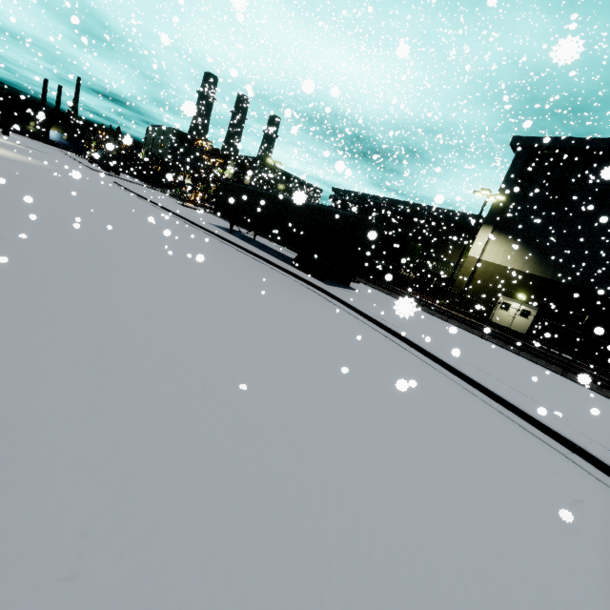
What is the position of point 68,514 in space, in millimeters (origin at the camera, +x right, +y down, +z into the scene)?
(-1753, 1549, 2258)

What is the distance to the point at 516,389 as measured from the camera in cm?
862

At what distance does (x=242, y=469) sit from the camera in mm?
3172

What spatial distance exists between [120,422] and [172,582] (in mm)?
1684

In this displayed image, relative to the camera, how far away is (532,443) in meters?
6.18

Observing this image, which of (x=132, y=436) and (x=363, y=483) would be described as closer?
(x=132, y=436)

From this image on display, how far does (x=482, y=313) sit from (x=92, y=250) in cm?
3019

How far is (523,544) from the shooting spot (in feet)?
11.4

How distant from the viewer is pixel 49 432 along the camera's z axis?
9.30 feet

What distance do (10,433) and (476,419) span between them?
7.30 metres

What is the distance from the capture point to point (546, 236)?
25.5 meters

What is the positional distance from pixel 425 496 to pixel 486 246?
100ft

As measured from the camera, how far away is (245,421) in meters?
3.88

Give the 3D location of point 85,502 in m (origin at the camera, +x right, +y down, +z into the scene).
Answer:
(-1.71, 1.54, 2.38)

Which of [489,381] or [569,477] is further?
[489,381]

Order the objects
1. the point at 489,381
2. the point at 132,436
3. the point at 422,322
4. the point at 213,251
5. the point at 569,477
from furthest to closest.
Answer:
the point at 213,251, the point at 422,322, the point at 489,381, the point at 569,477, the point at 132,436

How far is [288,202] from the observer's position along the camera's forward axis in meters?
18.3

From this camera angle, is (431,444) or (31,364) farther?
(431,444)

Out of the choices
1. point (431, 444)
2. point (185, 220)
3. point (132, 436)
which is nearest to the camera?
point (132, 436)

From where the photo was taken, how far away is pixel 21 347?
3.81 m

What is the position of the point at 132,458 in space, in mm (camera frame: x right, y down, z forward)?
(-1624, 1445, 2863)

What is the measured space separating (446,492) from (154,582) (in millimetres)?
3415

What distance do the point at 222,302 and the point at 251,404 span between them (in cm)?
440
